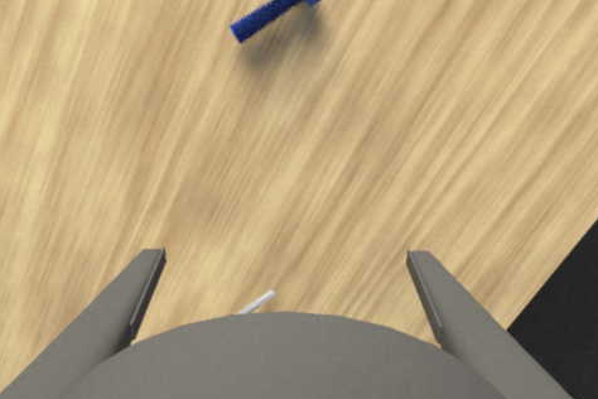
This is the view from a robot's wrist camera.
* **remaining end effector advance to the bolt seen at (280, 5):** 0.10 meters
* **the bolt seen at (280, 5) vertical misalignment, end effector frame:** 0.06 meters up
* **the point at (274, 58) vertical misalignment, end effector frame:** 0.03 meters up
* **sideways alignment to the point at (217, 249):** 0.04 meters left
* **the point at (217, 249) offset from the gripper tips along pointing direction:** 0.11 meters
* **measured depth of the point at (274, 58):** 0.22 meters
